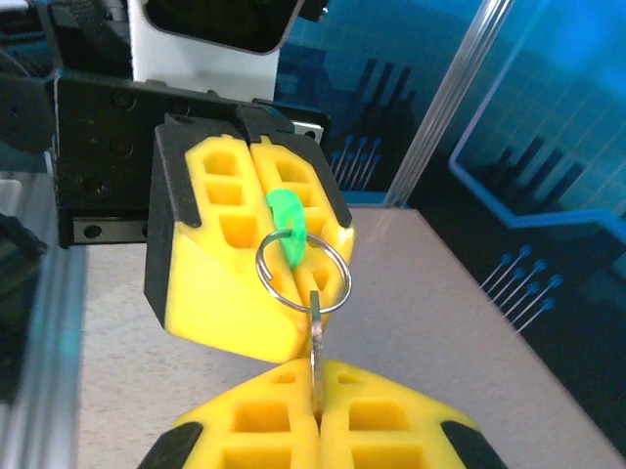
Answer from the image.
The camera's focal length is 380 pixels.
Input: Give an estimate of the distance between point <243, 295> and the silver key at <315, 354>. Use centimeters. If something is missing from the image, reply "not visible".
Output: Best guess: 2.3cm.
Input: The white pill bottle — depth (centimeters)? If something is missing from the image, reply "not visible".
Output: not visible
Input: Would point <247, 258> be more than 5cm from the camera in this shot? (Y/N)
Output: Y.
